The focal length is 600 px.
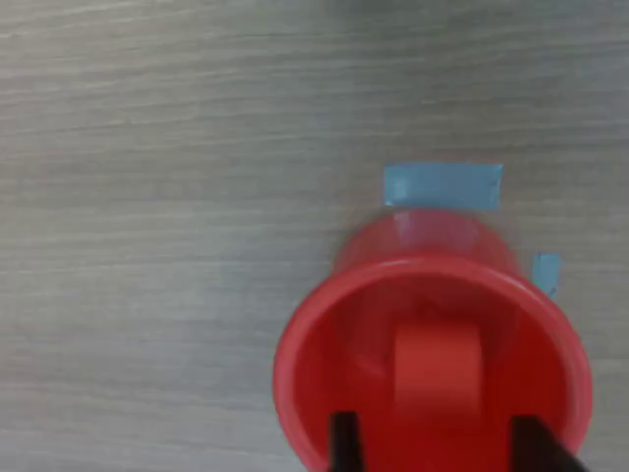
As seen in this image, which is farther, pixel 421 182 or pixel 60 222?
pixel 60 222

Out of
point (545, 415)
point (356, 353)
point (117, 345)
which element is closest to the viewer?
point (545, 415)

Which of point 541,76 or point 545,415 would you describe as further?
point 541,76

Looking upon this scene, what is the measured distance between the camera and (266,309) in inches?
10.51

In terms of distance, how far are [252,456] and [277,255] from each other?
10.9 centimetres

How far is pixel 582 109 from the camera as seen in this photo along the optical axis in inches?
8.53

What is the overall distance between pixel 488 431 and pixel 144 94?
0.18 metres

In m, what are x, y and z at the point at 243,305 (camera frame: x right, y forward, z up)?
(-0.031, 0.268, -0.030)

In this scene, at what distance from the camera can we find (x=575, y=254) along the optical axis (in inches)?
9.28

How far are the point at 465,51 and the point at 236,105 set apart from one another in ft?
0.29

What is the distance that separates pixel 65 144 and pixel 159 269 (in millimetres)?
66

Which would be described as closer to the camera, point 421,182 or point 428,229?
point 428,229

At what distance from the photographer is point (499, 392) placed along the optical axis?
0.759 feet

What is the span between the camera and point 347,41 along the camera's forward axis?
0.22 meters

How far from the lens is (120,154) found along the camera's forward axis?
0.827ft

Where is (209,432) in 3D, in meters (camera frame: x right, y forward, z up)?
(-0.051, 0.296, -0.095)

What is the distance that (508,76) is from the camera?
0.712 ft

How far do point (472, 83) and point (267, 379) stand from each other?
0.16 m

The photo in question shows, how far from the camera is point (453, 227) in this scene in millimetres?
213

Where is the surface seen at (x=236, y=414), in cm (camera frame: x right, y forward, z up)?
(-3.7, 29.0, -8.5)

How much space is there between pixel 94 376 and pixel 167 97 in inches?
5.65

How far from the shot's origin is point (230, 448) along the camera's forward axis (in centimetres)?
29.8

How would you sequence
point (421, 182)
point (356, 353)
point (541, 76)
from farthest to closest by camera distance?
point (356, 353), point (421, 182), point (541, 76)
